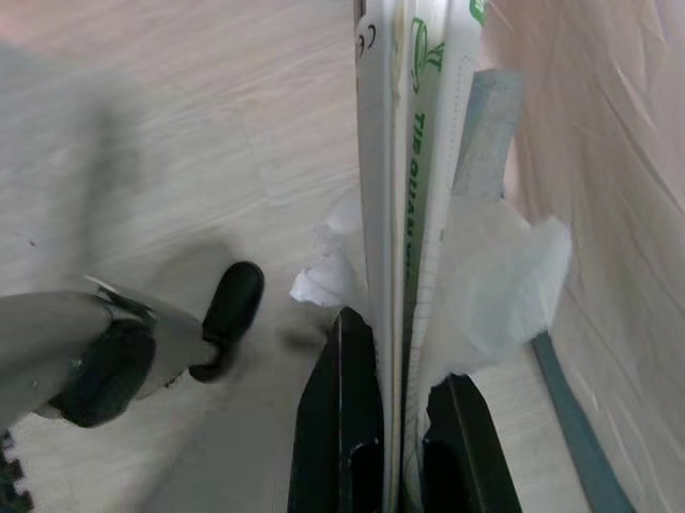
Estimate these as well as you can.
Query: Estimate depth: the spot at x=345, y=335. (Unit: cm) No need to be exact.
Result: 8 cm
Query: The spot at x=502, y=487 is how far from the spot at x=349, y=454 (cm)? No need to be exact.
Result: 2 cm
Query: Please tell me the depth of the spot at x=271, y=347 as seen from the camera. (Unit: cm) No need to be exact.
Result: 66 cm
